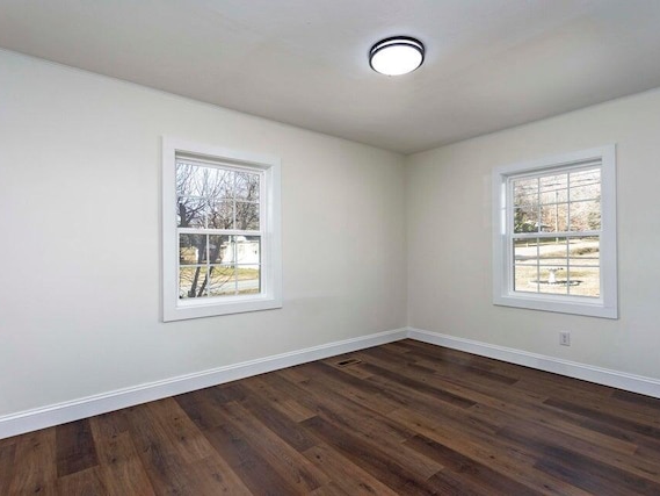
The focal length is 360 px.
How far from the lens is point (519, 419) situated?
256 centimetres

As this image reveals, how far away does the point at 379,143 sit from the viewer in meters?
4.47

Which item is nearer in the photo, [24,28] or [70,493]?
[70,493]

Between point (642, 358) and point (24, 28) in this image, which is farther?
point (642, 358)

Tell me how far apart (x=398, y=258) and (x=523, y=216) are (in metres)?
1.63

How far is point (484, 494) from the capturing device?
179 cm

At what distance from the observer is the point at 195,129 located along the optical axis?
324 centimetres

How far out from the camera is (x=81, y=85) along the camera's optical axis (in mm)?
2740

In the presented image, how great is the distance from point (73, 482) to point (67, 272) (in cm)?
139

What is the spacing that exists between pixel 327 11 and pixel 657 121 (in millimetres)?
2853

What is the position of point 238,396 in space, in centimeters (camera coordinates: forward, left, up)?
(306, 77, -125)

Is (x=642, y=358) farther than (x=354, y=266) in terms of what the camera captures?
No

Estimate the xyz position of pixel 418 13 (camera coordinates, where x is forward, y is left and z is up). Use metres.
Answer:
(2.01, -0.49, 1.31)

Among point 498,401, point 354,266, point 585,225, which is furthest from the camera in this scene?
point 354,266

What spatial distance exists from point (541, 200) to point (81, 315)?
4.32m

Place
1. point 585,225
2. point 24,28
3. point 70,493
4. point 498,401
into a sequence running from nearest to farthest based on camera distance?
point 70,493, point 24,28, point 498,401, point 585,225

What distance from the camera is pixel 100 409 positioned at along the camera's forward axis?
9.05 feet

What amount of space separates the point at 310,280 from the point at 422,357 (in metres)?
1.54

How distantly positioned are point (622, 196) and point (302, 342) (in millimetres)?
3318

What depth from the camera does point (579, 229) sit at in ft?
11.4

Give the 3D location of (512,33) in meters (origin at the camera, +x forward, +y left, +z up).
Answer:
(2.18, -1.11, 1.31)

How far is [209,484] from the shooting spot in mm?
1920

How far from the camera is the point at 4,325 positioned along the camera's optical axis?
8.09 ft
